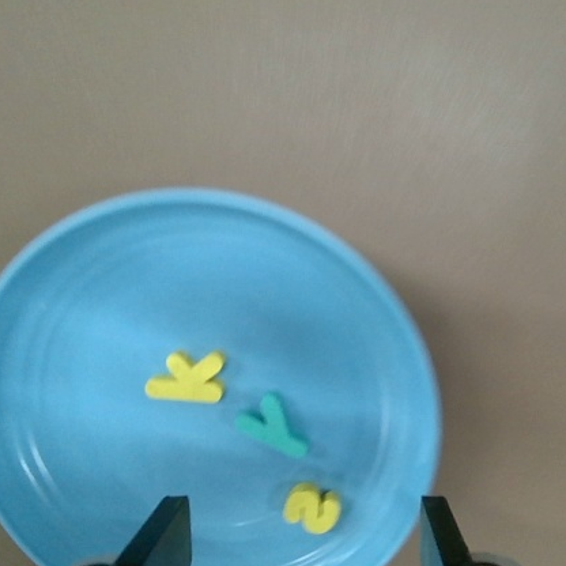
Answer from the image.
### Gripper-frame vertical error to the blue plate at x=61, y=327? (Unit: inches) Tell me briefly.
Around 2.1 inches up, I think.

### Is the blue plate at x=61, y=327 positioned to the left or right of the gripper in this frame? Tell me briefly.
Left, no doubt.

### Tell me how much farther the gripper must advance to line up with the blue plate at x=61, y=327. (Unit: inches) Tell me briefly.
About 2.6 inches, forward only.

